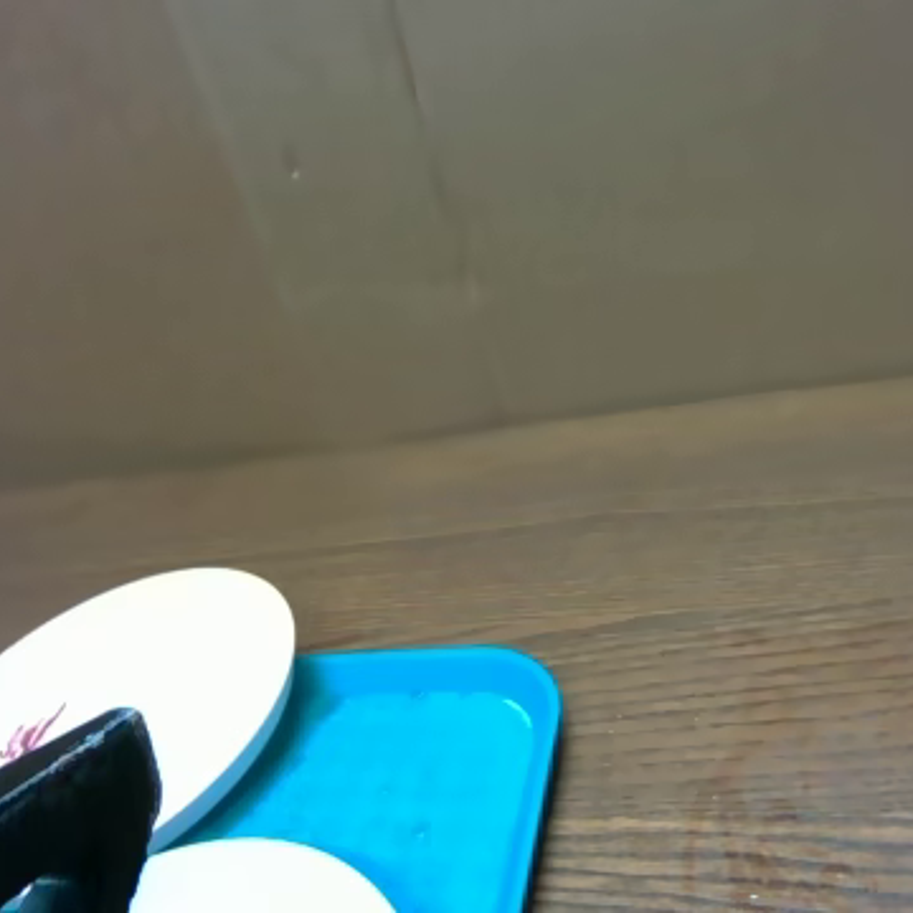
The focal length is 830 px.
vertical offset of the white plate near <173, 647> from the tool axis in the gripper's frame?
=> The up/down move of the end effector in its own frame that lines it up with the white plate near <173, 647> is 20.2 cm down.
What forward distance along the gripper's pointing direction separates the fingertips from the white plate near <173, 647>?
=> Depth-wise, along the approach, the white plate near <173, 647> lies in front of the fingers by 27.8 cm.
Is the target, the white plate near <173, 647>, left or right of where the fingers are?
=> The white plate near <173, 647> is positioned to the gripper's left.
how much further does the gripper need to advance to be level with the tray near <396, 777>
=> The approach depth from the fingertips to the tray near <396, 777> is about 18.4 cm.
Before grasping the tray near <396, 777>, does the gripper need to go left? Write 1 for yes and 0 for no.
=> 1
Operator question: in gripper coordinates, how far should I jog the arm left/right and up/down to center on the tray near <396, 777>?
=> Aligning the claw with the tray near <396, 777> in the gripper's frame takes 6.3 cm left and 19.4 cm down.
